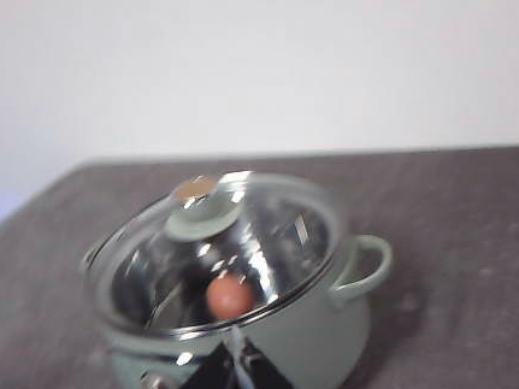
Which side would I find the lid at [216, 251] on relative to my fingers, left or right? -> left
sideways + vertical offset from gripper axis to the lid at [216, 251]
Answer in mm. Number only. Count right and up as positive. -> [-21, -133]
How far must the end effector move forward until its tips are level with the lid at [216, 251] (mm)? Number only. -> 407
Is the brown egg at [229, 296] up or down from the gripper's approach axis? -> down
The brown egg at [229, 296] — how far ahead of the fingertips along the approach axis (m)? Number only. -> 0.333
